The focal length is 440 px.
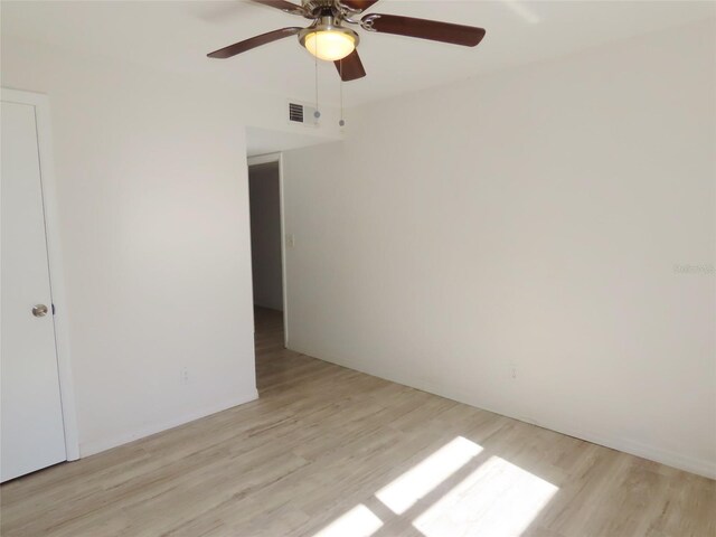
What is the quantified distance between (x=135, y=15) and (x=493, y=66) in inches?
85.7

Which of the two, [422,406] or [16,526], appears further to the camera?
[422,406]

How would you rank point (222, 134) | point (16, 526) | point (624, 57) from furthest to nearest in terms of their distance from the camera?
point (222, 134) → point (624, 57) → point (16, 526)

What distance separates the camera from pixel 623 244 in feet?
8.64

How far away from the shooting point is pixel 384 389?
3.82 meters

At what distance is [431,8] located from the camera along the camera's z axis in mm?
2098

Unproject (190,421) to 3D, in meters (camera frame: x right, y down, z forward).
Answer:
(-1.24, 1.13, 3.26)

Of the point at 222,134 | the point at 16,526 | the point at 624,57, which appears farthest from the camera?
the point at 222,134

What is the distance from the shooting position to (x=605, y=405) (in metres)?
2.79

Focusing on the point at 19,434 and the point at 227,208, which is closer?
the point at 19,434

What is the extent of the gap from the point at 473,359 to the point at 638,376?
1.11 metres

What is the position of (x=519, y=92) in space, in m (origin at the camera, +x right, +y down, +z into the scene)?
(1.10, -1.20, 2.99)

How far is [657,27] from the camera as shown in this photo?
2395 millimetres

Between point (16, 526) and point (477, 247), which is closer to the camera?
point (16, 526)

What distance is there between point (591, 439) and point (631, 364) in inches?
22.8

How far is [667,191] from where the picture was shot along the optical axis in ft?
8.11

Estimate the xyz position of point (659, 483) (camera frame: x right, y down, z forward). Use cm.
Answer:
(165, 118, 241)

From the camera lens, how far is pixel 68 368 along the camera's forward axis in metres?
2.69

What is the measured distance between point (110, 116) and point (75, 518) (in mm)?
2285

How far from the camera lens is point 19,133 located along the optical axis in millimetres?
2445

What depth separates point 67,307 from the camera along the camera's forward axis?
8.78ft

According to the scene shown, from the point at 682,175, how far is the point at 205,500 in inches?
123

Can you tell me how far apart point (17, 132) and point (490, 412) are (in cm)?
355
